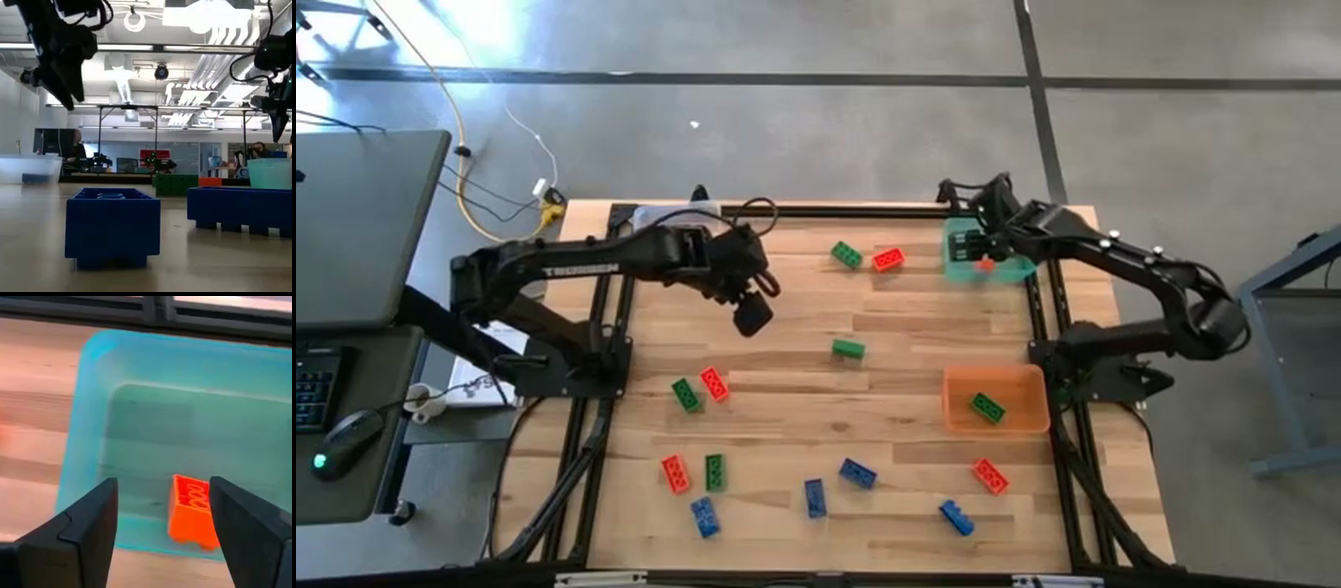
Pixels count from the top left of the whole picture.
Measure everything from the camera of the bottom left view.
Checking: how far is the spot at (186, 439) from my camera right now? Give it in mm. 221 mm
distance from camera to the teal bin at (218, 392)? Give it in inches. 8.9 in
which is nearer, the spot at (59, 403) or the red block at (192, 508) the red block at (192, 508)
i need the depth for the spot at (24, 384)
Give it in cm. 22.8 cm
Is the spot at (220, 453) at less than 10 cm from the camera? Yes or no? no
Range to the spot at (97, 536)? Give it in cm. 7.4 cm
